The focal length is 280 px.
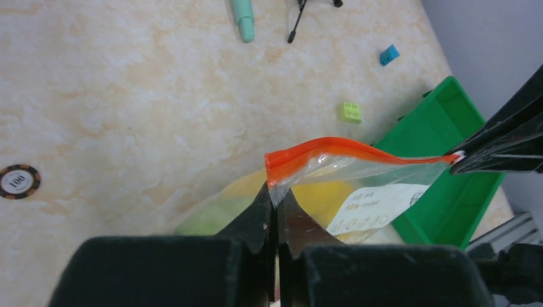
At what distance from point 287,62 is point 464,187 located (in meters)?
0.488

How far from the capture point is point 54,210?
31.4 centimetres

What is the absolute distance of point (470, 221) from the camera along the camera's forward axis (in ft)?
1.718

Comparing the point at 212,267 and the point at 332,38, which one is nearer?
the point at 212,267

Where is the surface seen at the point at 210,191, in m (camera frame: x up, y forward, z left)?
(-0.054, 0.394, 0.093)

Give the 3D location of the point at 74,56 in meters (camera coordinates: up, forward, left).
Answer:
(0.131, 0.370, 0.272)

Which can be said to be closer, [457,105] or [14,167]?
[14,167]

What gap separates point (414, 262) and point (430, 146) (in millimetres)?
676

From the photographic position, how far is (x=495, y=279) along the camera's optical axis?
47.8 centimetres

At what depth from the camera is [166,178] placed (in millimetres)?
374

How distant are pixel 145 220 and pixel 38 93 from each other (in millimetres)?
206

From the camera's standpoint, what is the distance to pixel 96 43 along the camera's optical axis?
0.386 metres

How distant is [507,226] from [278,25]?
707 millimetres

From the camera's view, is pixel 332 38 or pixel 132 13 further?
pixel 332 38

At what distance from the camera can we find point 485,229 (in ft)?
2.046

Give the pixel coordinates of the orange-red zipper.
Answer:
[321, 146]

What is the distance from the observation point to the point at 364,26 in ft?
2.122

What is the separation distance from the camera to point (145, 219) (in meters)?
0.351
